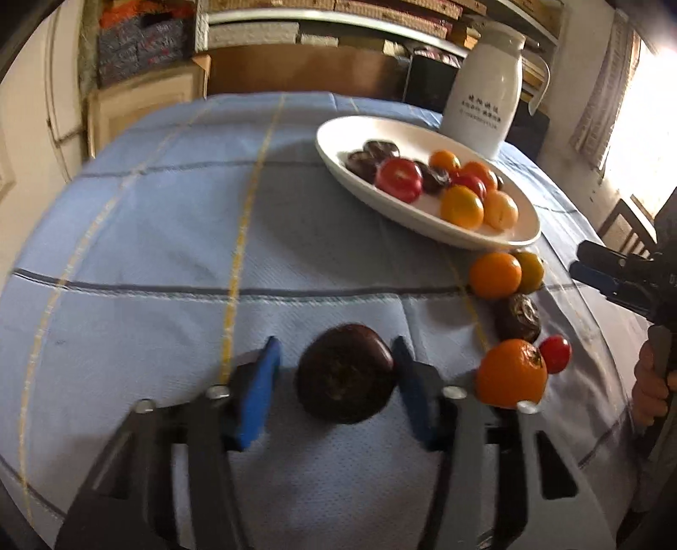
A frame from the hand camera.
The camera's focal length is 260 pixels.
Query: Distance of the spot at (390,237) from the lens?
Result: Approximately 20.0 cm.
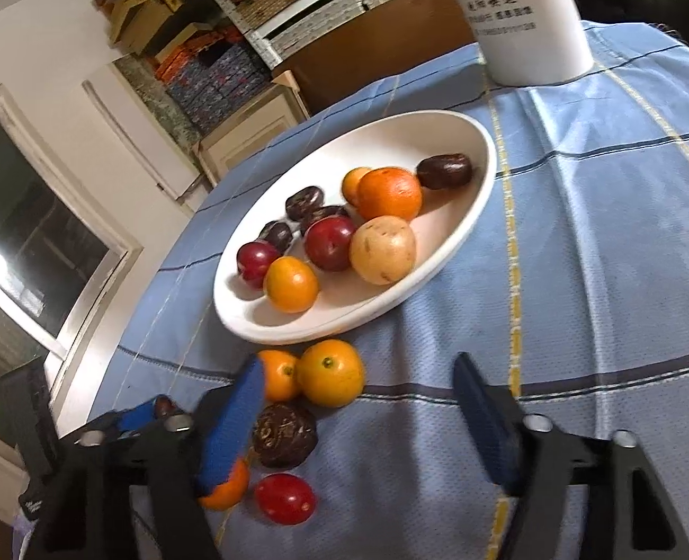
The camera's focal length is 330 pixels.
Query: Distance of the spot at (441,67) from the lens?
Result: Approximately 44.1 cm.
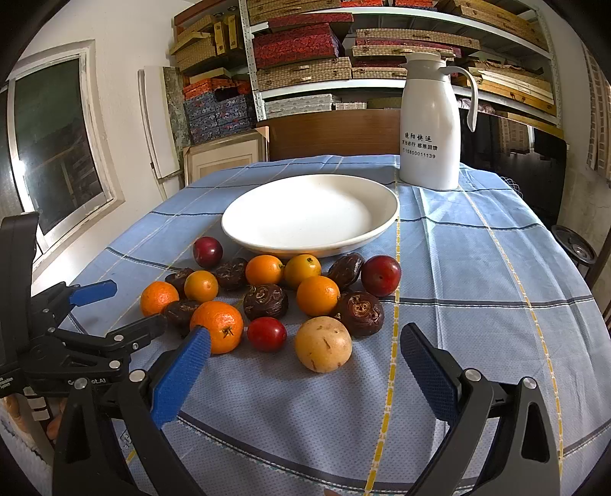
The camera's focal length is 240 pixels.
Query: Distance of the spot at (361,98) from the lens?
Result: Approximately 109.9 cm.
